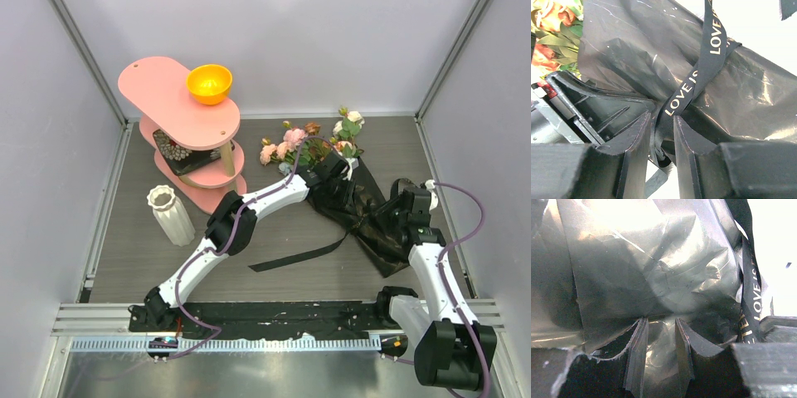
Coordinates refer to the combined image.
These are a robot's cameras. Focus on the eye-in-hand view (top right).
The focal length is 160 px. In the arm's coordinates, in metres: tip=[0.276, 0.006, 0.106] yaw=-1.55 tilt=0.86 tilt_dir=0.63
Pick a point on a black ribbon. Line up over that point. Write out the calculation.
Black ribbon: pixel (714, 37)
Spot straight below the gripper: (667, 116)
Error right in the image ~ 0.031 m
Error up in the image ~ 0.074 m
Image right, in the arm's axes = (cos(yaw), sin(yaw)) = (cos(-1.55), sin(-1.55)) = (0.021, -1.000)
Image up, in the arm's axes = (-sin(yaw), cos(yaw)) = (1.000, 0.021)
Move = error right * image right + error up * image up = 0.031 * (0.021, -1.000) + 0.074 * (1.000, 0.021) = (0.075, -0.029) m
New position = tip + move = (0.276, 0.006) + (0.075, -0.029) = (0.351, -0.023) m
Distance to move = sqrt(0.075**2 + (-0.029)**2) = 0.080 m
Lined up before moving (within 0.02 m)? 0.080 >= 0.02, so no
